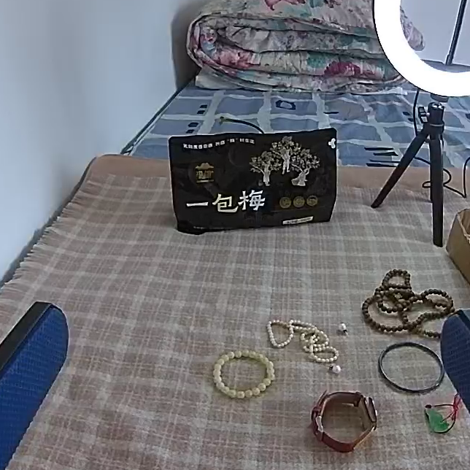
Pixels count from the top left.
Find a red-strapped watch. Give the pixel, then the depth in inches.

(344,420), 14.3 inches

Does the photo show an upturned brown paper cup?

no

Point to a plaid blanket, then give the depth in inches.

(132,274), 21.5 inches

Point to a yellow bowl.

I can't answer that: there isn't a yellow bowl in the photo.

